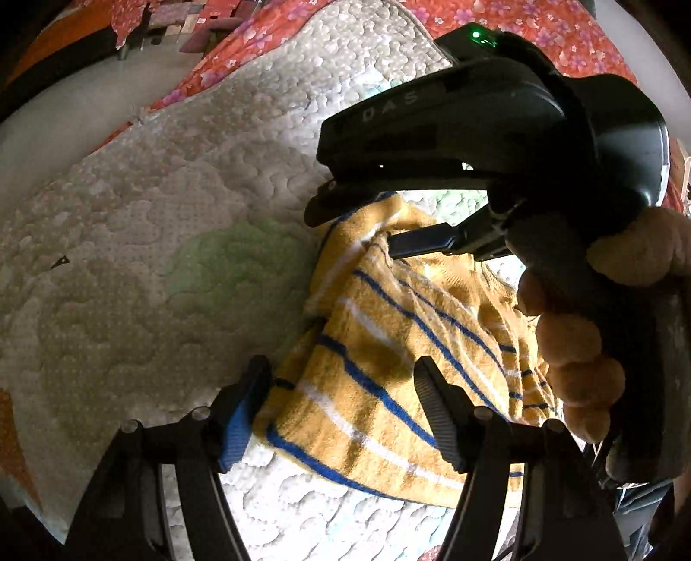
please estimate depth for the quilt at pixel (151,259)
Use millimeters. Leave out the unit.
113
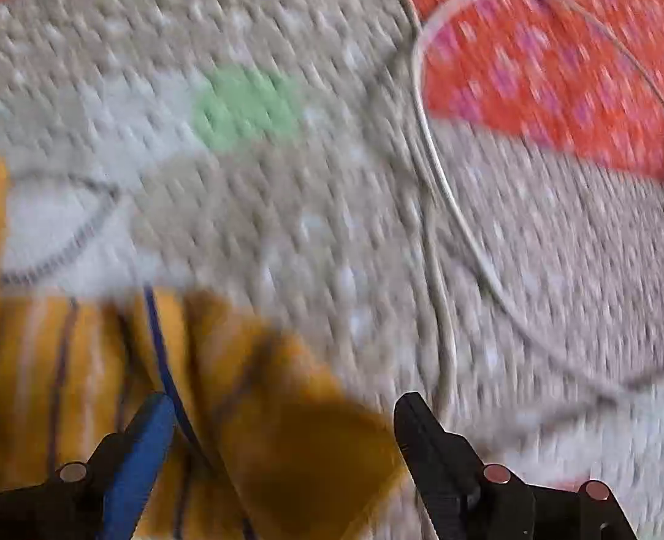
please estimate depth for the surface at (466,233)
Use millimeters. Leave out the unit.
215
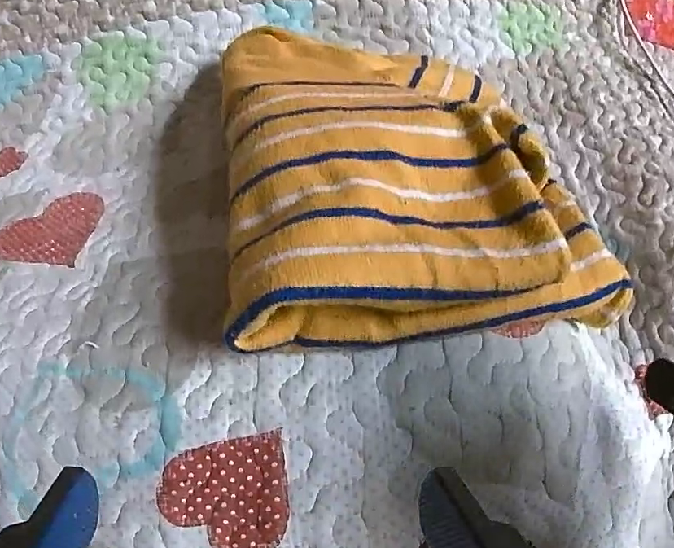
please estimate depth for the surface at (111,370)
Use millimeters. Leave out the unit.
232
